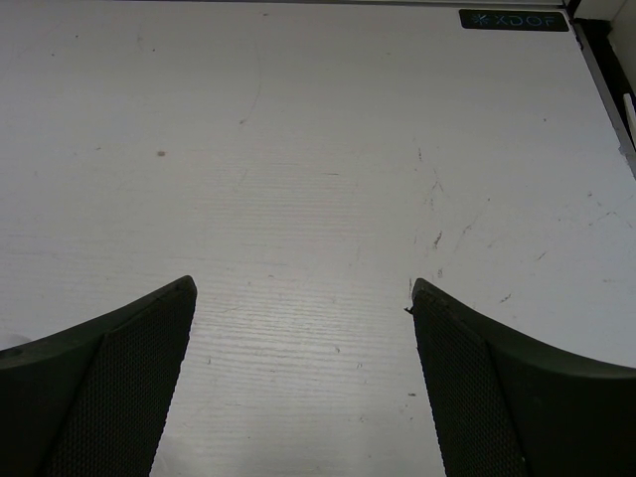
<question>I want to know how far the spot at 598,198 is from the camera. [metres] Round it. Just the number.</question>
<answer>0.31</answer>
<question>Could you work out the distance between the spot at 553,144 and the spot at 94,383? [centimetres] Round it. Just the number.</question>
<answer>37</answer>
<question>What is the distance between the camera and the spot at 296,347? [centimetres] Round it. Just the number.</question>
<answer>25</answer>
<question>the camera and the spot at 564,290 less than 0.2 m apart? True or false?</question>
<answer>False</answer>
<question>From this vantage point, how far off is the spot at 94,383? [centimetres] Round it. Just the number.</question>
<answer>8</answer>
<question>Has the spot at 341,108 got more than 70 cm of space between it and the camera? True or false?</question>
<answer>False</answer>
